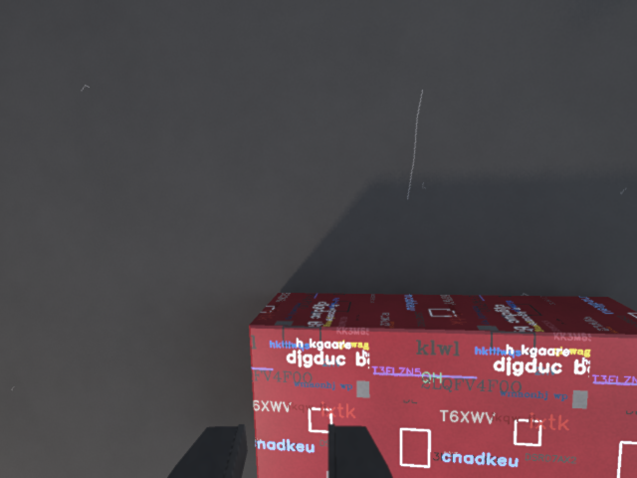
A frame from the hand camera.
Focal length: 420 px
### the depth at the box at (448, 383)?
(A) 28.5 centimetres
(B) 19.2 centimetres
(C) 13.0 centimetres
C

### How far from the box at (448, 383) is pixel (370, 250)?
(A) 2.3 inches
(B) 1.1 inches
A

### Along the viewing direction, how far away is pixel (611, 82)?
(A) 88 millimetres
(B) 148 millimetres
B

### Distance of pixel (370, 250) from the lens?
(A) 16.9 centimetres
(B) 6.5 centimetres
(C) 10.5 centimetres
A

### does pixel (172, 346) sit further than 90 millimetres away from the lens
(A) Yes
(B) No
A

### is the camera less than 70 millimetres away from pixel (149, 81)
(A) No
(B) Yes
A

